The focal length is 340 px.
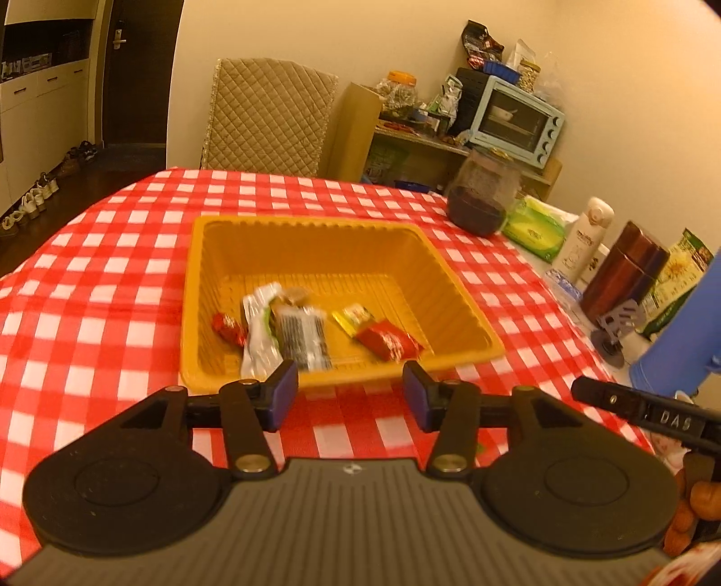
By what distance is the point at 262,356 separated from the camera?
0.27m

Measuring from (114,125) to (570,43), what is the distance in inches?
135.54

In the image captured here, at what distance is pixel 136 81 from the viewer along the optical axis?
6.766ft

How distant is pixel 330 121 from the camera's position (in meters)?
1.36

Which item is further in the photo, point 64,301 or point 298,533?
point 64,301

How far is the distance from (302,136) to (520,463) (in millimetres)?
1219

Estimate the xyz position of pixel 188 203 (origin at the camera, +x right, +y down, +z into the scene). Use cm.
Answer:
(-25.1, -12.5, 46.5)

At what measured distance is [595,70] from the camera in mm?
912

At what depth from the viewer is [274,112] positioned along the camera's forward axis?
40.65 inches

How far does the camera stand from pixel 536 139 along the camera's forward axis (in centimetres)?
121.7

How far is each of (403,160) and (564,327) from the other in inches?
47.43

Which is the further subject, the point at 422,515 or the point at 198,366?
the point at 198,366

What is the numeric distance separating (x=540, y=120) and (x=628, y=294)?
1060 mm

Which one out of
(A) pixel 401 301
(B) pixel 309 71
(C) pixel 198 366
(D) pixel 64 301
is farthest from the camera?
(B) pixel 309 71

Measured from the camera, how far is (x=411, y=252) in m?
0.42

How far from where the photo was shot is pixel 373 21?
3.460 feet

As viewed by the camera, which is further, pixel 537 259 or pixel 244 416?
pixel 537 259

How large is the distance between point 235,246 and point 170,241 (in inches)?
4.47

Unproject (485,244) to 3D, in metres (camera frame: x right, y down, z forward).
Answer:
(0.260, -0.079, 0.615)

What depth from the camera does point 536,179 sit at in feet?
4.14

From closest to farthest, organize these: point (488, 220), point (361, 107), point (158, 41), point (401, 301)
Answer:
point (401, 301)
point (488, 220)
point (361, 107)
point (158, 41)

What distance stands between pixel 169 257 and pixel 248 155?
2.803 feet

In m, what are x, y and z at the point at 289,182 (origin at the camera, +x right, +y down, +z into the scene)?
(-0.117, -0.193, 0.606)
